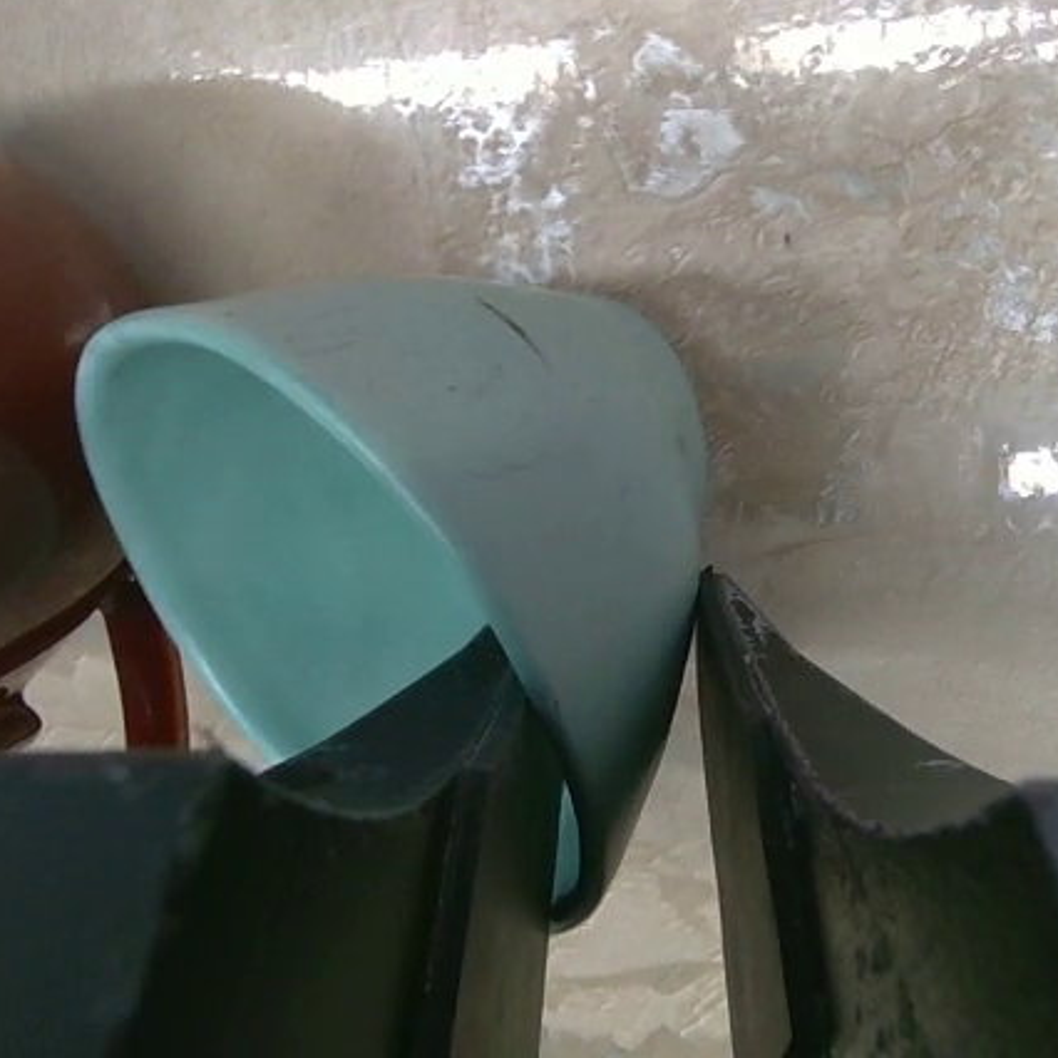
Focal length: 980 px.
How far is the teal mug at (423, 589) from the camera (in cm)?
13.9
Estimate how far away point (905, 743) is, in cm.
8.2
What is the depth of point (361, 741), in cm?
8.2
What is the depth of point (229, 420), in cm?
14.1
